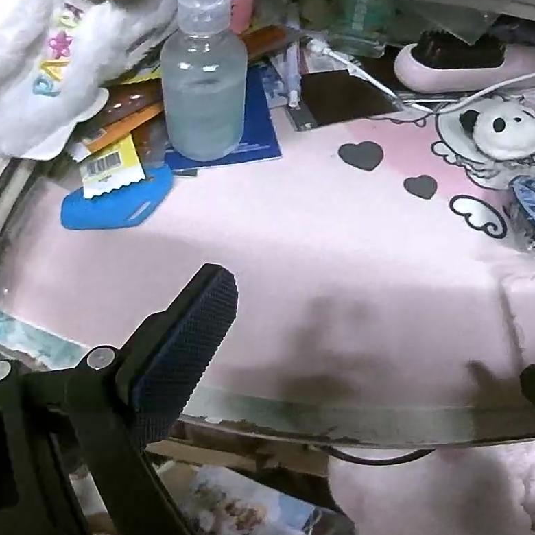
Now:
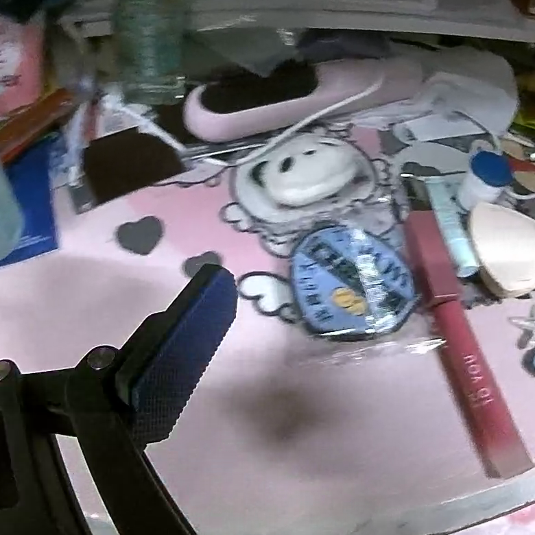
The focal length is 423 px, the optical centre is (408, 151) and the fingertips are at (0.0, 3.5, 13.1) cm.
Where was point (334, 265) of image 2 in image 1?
out of view
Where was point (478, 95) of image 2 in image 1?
out of view
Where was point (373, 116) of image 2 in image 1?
out of view
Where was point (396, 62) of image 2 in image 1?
out of view
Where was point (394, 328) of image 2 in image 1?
out of view
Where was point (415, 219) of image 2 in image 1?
out of view
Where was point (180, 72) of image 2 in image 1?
[384, 31]
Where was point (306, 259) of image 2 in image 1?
[523, 187]
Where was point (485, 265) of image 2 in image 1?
out of view
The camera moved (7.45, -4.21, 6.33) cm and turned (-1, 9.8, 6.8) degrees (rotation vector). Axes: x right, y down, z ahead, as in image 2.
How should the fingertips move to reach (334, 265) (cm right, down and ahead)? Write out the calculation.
Match in image 1: out of view, so can't triangulate
Depth ~ 20.9 cm
Right of the camera ~ -3.8 cm
Down from the camera ~ 5.8 cm
From the fingertips = (right, down, depth) - fingertips = (-3.8, 5.8, 20.9) - (0.0, 3.5, 13.1) = (-3.8, 2.3, 7.8) cm
Between the fingers? no
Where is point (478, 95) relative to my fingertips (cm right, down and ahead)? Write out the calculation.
Match in image 1: out of view, so can't triangulate
Depth ~ 36.2 cm
Right of the camera = (x - centre x) * depth / focal length = (478 - 408) * 36.2 / 423 = 6.0 cm
Down from the camera = (y - centre y) * depth / focal length = (95 - 151) * 36.2 / 423 = -4.8 cm
From the fingertips = (right, down, depth) - fingertips = (6.0, -4.8, 36.2) - (0.0, 3.5, 13.1) = (6.0, -8.3, 23.1) cm
Between the fingers? no
